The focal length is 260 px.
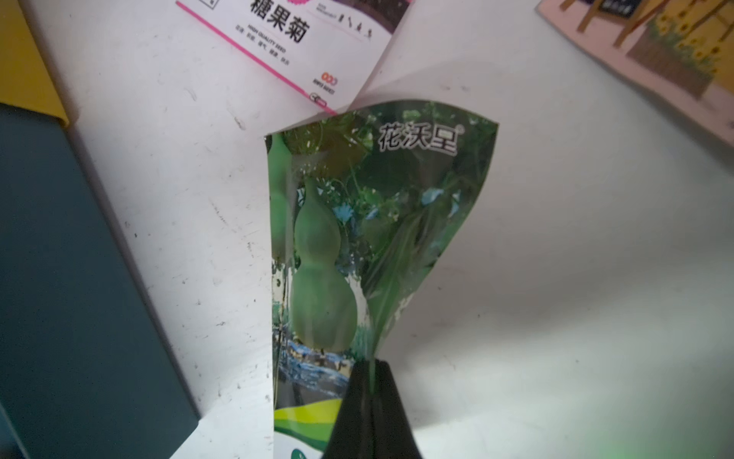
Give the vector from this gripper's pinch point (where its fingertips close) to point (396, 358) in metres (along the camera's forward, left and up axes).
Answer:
(0.039, -0.015, -0.013)

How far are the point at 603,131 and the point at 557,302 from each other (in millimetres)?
73

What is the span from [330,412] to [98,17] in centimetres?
22.3

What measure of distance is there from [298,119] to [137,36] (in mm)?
100

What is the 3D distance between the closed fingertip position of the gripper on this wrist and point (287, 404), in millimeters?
46

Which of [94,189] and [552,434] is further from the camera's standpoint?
[94,189]

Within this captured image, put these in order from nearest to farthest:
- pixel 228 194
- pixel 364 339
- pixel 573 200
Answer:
pixel 364 339
pixel 573 200
pixel 228 194

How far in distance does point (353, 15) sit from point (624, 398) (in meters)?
0.209

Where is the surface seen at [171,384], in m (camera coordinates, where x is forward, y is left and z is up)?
(0.146, 0.112, -0.083)

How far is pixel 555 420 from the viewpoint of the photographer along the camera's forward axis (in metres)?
0.123

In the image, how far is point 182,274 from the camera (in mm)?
145

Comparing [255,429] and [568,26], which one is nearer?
[568,26]

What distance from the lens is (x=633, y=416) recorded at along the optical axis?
0.118 metres

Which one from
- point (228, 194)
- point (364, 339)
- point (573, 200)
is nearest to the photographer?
point (364, 339)

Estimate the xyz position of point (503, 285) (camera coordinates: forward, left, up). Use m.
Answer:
(0.123, -0.065, -0.026)

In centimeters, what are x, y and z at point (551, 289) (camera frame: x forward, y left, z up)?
(12.0, -8.6, -2.7)

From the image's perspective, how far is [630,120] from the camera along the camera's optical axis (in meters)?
0.110

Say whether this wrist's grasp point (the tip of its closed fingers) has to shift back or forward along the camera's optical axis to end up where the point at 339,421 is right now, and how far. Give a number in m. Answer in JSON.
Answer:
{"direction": "back", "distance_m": 0.030}

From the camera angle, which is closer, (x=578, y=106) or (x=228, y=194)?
(x=578, y=106)

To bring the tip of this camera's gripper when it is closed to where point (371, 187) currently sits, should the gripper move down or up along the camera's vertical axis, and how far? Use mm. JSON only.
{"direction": "up", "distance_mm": 65}

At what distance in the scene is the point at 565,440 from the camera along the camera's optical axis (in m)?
0.123

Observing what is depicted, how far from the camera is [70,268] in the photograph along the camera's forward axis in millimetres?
127

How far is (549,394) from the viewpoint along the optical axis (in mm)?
123

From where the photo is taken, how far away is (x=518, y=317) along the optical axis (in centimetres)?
12.3

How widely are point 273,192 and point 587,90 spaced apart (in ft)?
0.486

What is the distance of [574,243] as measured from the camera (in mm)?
117

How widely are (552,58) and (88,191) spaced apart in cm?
24.3
